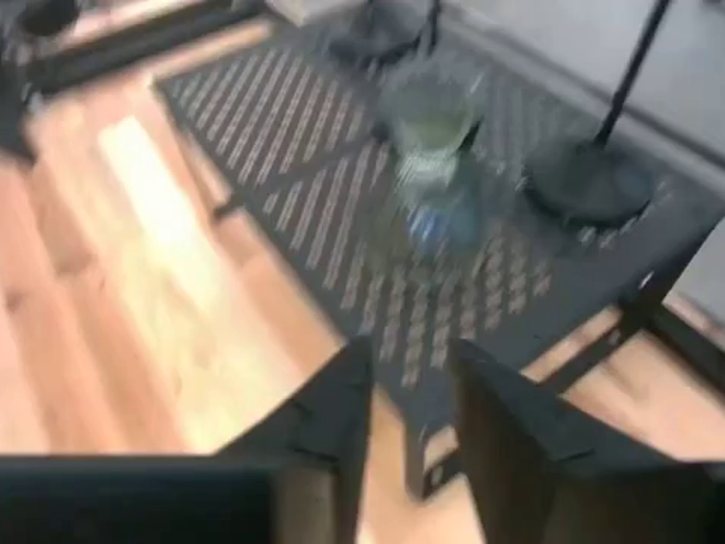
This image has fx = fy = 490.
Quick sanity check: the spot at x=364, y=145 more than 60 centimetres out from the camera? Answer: no
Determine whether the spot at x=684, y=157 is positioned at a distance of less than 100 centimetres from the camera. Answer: no
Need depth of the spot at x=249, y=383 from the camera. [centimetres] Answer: 35.9 centimetres.
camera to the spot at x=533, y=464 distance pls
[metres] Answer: Somewhere near 0.062 metres.
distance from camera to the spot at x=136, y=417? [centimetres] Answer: About 34.8 centimetres.
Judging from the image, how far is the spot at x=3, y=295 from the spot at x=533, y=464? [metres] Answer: Just about 0.483 metres.
